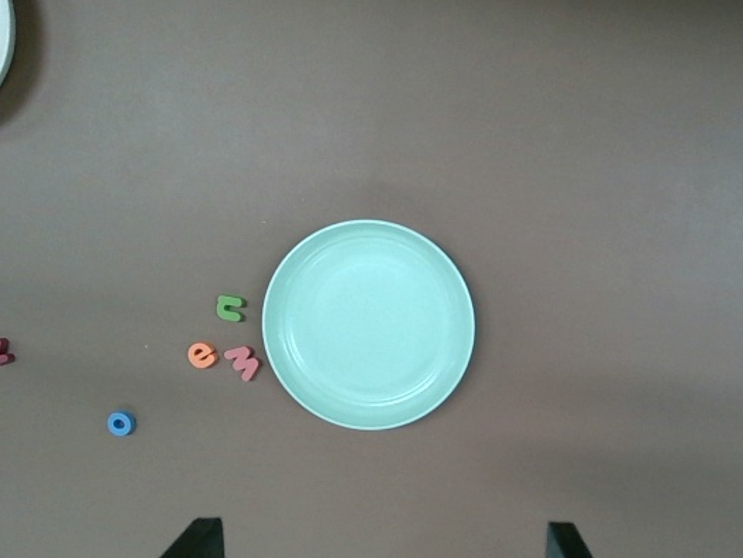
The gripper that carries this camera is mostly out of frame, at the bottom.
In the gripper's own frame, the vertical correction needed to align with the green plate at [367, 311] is 3.9 centimeters up.
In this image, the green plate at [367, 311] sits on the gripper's left.
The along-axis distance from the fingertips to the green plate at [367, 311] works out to 37.2 centimeters.
